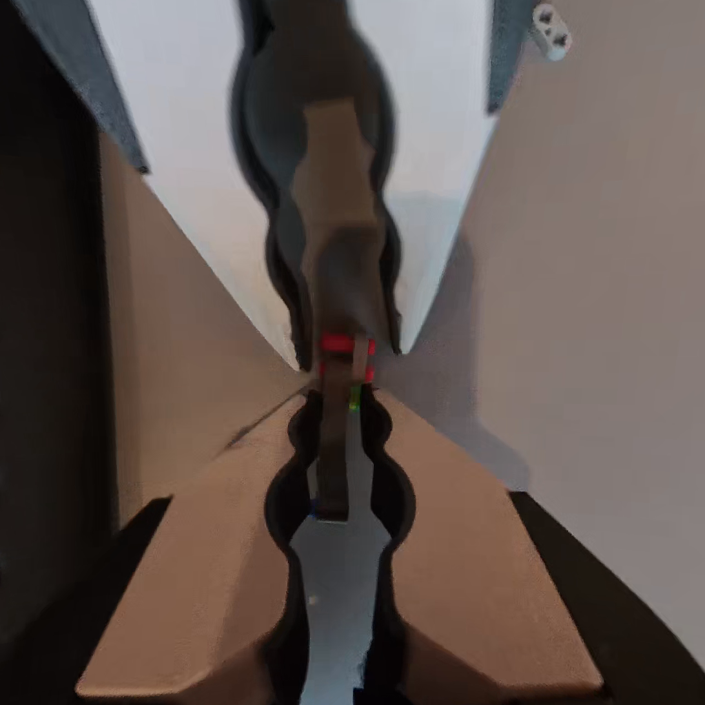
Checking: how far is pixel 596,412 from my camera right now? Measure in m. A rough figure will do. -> About 0.16 metres.
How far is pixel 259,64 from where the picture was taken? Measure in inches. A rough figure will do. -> I'd estimate 7 inches.
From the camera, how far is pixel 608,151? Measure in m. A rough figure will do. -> The camera is 0.17 metres from pixel 608,151.
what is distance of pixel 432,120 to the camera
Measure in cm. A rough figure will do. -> Pixel 432,120 sits about 11 centimetres away.
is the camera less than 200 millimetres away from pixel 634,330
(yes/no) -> Yes
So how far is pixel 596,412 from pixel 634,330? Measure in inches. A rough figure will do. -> Approximately 1 inch.
